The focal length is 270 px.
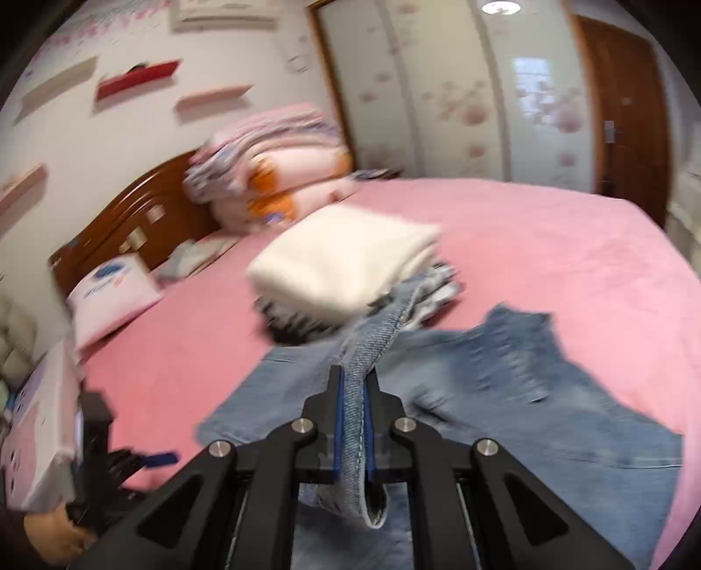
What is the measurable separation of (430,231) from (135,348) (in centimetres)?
82.1

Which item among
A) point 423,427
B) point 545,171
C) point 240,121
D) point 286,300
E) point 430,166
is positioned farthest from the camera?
point 430,166

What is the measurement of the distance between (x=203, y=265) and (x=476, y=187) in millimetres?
1247

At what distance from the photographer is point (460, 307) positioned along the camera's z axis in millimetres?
447

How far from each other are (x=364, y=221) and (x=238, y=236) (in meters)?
0.875

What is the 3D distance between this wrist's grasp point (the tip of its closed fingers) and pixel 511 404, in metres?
0.249

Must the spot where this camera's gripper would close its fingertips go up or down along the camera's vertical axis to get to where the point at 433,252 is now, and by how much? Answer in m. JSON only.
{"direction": "up", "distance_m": 0.122}

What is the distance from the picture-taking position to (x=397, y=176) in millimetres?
1989

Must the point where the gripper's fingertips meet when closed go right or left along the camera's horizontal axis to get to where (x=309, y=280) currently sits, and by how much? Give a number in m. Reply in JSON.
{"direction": "left", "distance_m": 0.065}

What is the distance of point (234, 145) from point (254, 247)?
42.8cm

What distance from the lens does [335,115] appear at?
1933 mm

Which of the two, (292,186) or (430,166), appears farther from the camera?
(430,166)

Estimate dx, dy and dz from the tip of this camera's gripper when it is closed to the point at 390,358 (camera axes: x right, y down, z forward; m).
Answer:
(0.051, 0.039, 0.223)

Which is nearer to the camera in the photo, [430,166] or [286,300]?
[286,300]

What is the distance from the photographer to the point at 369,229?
483mm

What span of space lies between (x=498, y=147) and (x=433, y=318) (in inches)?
69.36

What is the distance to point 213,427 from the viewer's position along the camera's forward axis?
325 millimetres

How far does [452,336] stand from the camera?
0.343m

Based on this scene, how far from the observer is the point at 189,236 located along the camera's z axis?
1.185 meters

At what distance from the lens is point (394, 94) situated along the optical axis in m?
1.627

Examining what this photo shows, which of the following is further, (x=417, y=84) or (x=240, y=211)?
(x=417, y=84)

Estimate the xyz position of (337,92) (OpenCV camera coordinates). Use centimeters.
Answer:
(-12.4, -185.2, 183.4)

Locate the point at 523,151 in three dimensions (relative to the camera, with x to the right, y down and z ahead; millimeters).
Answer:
(1203, -1047, 1359)

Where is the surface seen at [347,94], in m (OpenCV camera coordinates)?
(-0.030, -1.809, 1.825)

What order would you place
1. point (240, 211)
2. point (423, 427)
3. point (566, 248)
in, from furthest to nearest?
point (240, 211), point (566, 248), point (423, 427)

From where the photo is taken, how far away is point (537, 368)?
0.941ft

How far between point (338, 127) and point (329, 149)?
1.120 meters
